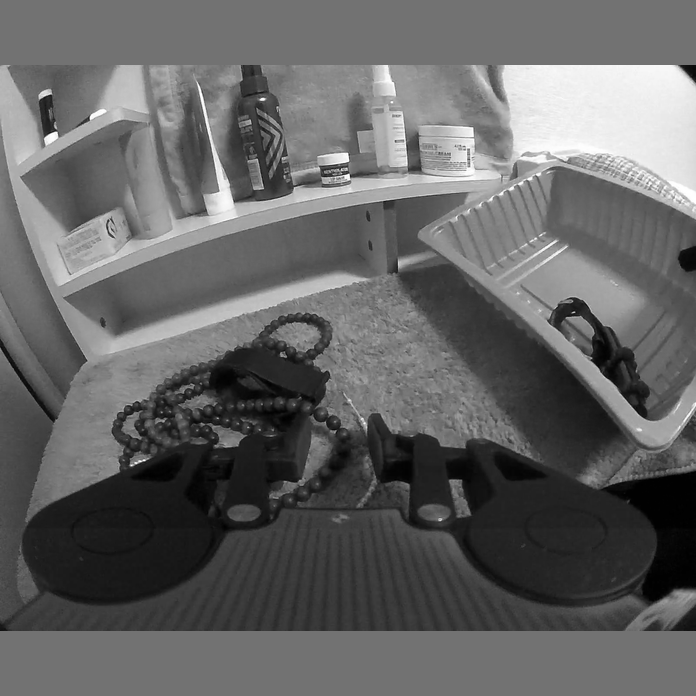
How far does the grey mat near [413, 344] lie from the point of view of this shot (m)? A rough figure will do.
The depth of the grey mat near [413, 344] is 0.23 meters.
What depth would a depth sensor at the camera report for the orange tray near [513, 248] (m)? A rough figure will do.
The orange tray near [513, 248] is at a depth of 0.29 meters.
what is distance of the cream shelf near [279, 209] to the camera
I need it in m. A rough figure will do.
The cream shelf near [279, 209] has a depth from the camera of 0.25 meters.
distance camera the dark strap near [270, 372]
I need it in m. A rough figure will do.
The distance between the camera and the dark strap near [270, 372] comes out to 0.18 meters.
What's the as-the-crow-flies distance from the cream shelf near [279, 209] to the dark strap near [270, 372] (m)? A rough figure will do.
The cream shelf near [279, 209] and the dark strap near [270, 372] are 0.14 meters apart.
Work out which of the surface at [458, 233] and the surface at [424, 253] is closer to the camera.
Between the surface at [458, 233] and the surface at [424, 253], the one closer to the camera is the surface at [458, 233].
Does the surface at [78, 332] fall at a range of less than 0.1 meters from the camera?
no
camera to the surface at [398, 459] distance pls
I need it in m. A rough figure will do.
Seen from the camera, the surface at [398, 459] lies at a depth of 0.09 meters.
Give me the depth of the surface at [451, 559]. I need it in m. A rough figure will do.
The camera sees the surface at [451, 559] at a depth of 0.04 meters.
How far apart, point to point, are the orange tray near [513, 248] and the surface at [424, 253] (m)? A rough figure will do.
The vector from the orange tray near [513, 248] to the surface at [424, 253] has a length of 0.11 meters.
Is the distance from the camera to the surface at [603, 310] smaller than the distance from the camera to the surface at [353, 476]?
no
